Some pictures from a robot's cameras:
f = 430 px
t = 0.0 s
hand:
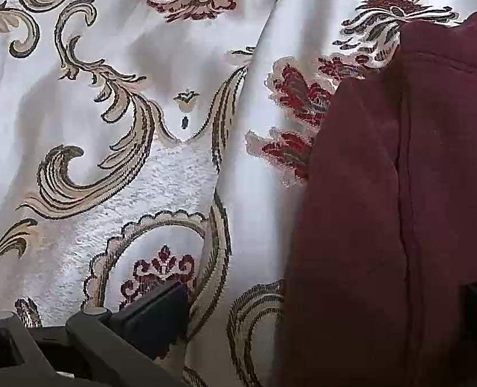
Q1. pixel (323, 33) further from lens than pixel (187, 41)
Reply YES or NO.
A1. NO

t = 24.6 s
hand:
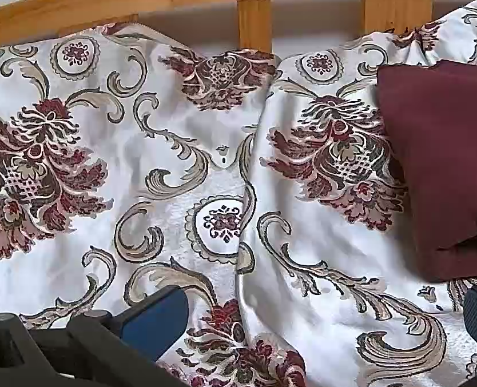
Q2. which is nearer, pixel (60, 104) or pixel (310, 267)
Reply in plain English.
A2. pixel (310, 267)

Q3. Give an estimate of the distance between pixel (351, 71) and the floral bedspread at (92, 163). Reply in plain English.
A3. 34.3 centimeters or so.

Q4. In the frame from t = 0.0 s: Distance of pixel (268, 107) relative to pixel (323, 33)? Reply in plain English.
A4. Around 7.0 centimeters, point to point.

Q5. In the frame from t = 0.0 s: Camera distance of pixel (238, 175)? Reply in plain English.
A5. Estimated at 17.1 centimeters.

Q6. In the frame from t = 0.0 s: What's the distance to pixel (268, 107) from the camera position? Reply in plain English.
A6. Close to 18.9 centimeters.

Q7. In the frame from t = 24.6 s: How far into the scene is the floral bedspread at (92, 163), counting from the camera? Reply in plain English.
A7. Close to 41.4 centimeters.

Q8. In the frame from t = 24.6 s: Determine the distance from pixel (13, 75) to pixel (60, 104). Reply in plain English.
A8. approx 7.2 centimeters

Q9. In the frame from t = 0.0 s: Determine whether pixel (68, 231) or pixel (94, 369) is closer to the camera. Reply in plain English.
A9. Pixel (94, 369) is closest.

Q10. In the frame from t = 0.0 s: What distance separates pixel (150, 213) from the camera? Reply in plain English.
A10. The depth is 18.1 centimeters.

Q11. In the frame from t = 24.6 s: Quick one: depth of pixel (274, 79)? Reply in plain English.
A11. 52.9 centimeters, roughly.

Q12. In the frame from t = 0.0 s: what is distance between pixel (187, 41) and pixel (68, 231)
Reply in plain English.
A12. approx 14.6 centimeters

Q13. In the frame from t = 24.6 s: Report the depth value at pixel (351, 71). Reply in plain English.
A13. Pixel (351, 71) sits about 53.3 centimeters away.

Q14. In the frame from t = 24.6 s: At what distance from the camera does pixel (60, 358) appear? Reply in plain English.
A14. That's 9.0 centimeters.

